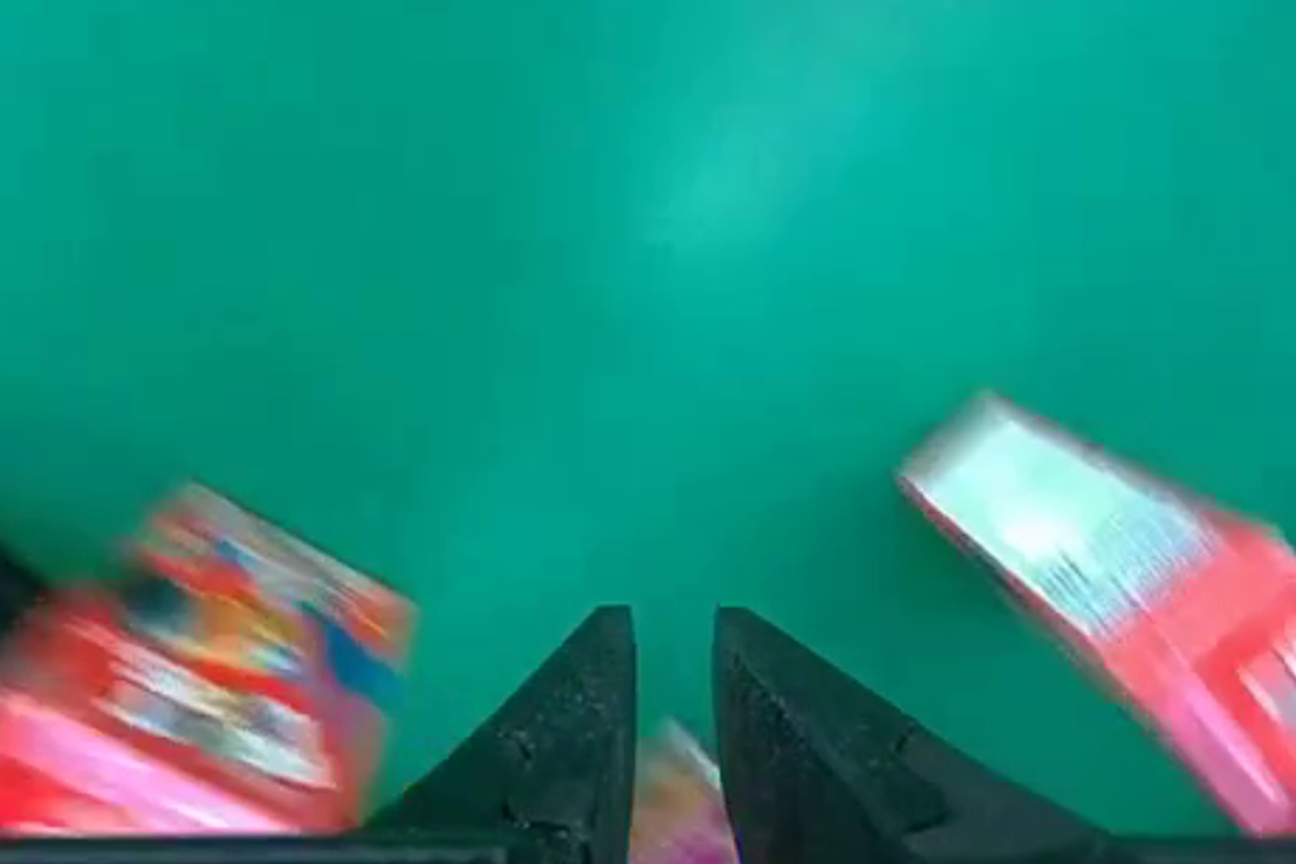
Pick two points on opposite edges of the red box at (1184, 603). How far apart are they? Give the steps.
True span ≈ 4.4 cm
Edges: (1109, 678), (1261, 527)
Apparent span = √((1261 - 1109)² + (678 - 527)²) = 214 px
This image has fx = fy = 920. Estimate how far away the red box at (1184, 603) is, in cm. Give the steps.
Depth = focal length · true span / apparent span = 920 · 4.4 / 214 = 18.9 cm
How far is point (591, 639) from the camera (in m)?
0.096
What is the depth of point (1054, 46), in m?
0.271
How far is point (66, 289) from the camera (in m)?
0.259
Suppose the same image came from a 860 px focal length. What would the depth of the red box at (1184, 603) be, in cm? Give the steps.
Depth = focal length · true span / apparent span = 860 · 4.4 / 214 = 17.7 cm
